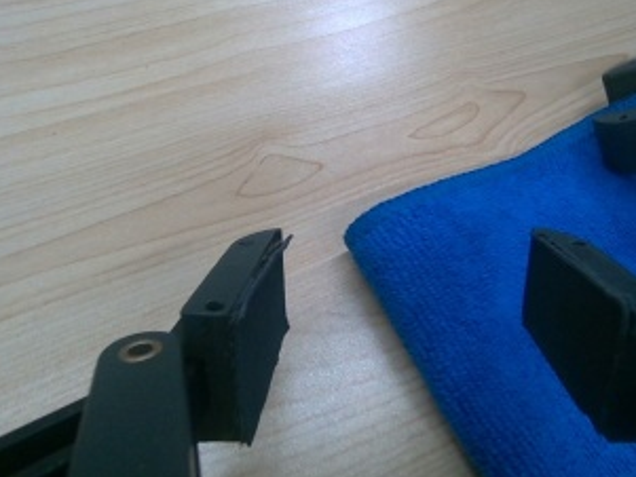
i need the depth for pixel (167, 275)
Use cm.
13.8cm

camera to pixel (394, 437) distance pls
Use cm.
12.0cm

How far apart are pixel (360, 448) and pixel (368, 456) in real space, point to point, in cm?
0.3cm

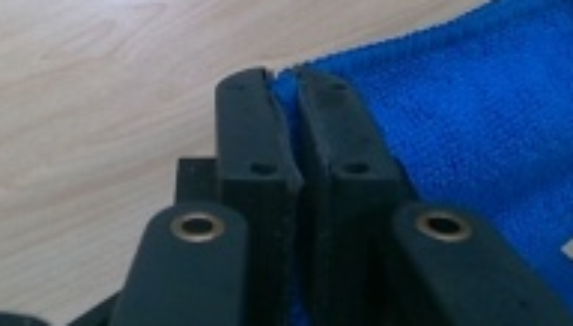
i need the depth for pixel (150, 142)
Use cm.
23.9cm

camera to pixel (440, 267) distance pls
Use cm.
6.7cm

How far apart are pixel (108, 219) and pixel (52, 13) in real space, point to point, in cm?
10.6cm

